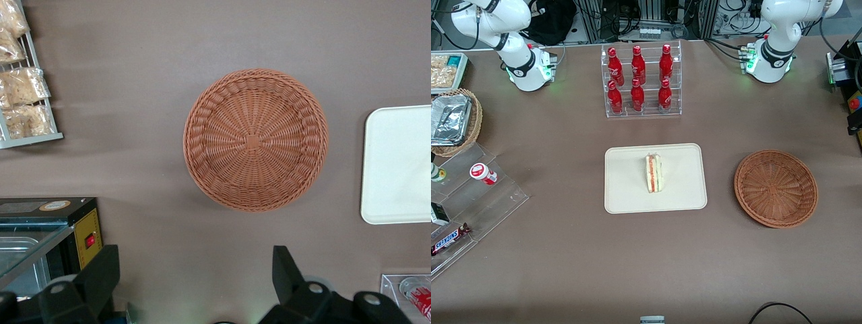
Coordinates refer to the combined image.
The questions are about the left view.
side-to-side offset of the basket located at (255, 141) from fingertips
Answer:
9.9 cm right
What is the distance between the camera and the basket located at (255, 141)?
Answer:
57.8 cm
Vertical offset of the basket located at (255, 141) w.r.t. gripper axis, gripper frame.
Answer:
3.6 cm up
